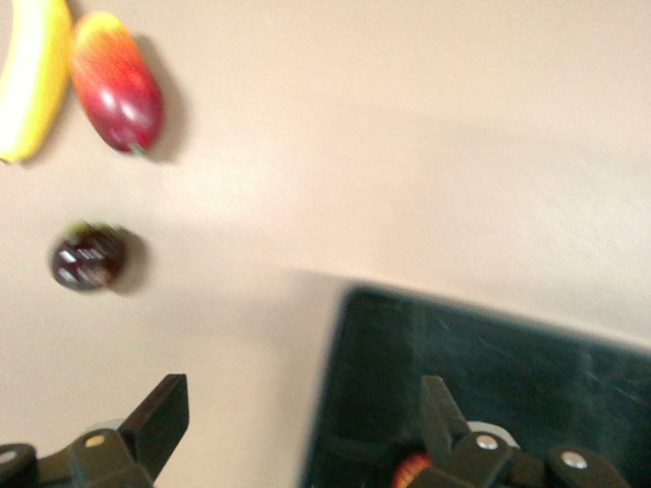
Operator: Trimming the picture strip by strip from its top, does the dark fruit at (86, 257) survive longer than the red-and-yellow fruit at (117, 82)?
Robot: yes
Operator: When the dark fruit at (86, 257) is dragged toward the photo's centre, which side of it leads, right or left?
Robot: right
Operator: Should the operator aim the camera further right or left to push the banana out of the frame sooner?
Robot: right
